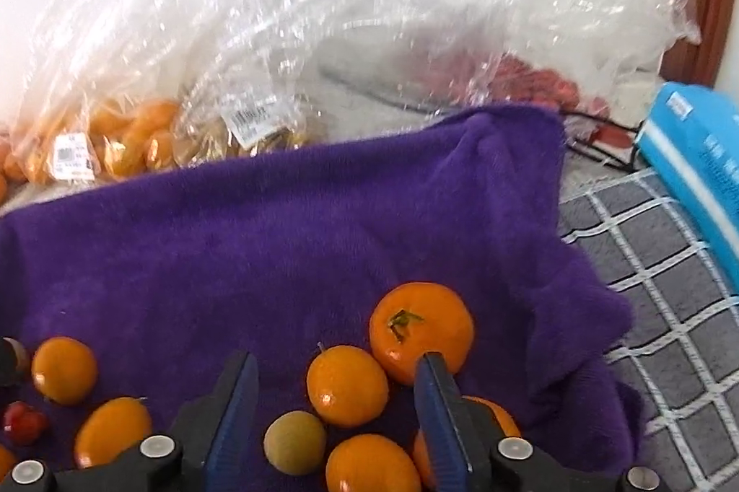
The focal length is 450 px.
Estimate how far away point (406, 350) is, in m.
0.161
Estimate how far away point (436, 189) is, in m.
0.243
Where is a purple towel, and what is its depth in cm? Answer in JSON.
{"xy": [269, 255], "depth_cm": 24.0}
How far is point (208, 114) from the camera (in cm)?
26.9
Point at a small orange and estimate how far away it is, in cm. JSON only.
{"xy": [346, 379], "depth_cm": 16.1}
